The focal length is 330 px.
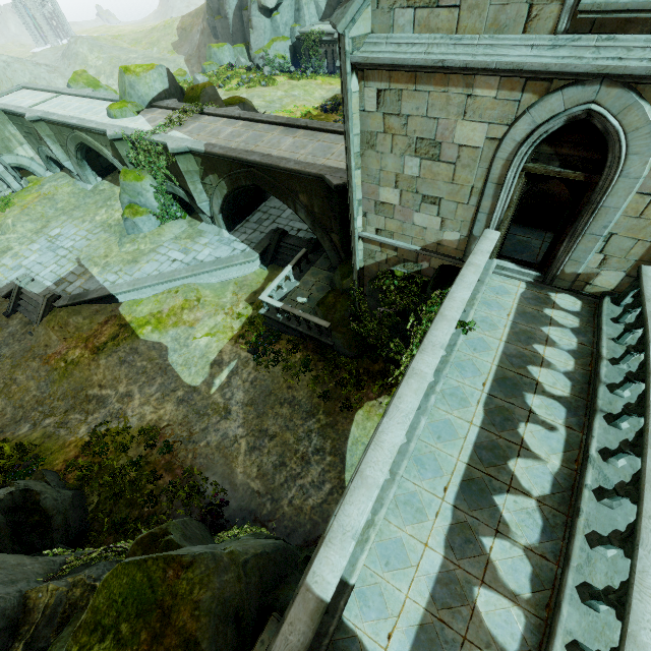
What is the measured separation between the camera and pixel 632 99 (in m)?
5.24

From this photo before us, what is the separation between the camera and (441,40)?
6.11 metres

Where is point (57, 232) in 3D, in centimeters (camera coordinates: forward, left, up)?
(2177, 1792, 622)

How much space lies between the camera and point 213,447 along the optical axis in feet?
43.3

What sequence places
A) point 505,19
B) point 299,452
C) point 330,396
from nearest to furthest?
1. point 505,19
2. point 299,452
3. point 330,396

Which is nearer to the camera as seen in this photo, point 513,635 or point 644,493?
point 644,493

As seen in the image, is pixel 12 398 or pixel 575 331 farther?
pixel 12 398

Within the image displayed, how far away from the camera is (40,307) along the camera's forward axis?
683 inches

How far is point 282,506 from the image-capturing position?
1150 centimetres

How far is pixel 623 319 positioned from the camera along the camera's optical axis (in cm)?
693

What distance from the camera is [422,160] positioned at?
779 cm

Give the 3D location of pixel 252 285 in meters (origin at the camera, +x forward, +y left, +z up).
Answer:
(17.91, 4.00, 2.21)

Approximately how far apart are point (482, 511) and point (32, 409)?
19.2 metres

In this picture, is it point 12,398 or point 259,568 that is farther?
point 12,398

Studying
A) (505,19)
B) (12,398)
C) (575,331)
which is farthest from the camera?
(12,398)

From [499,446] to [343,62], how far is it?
8.48 metres

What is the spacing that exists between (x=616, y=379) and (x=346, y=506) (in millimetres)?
5553

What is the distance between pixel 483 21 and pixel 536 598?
9.23 metres

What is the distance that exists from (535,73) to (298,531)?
13.3m

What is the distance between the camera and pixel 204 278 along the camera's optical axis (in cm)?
1822

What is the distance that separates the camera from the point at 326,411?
42.7ft

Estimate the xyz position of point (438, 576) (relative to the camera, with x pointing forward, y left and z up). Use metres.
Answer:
(4.90, -1.71, -3.77)

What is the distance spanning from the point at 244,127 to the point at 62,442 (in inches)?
665
